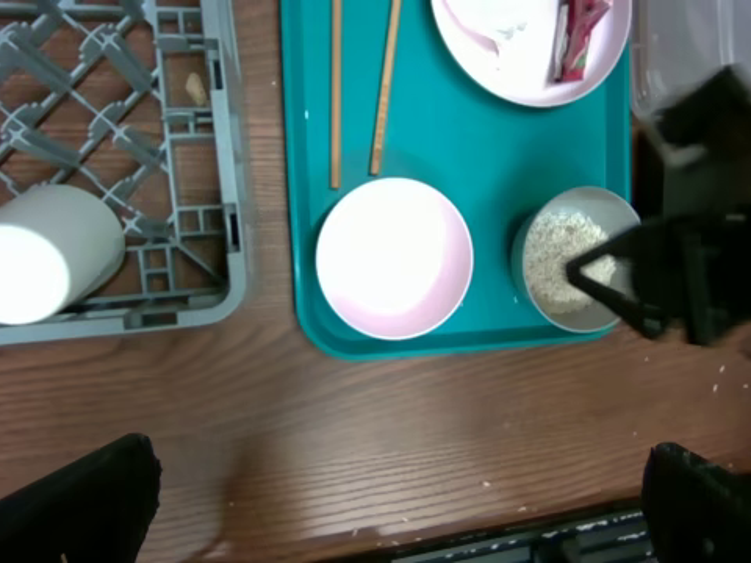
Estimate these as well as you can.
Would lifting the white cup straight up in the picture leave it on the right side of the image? no
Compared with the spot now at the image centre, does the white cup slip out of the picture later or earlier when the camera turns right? earlier
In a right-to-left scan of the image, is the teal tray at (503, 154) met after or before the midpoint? before
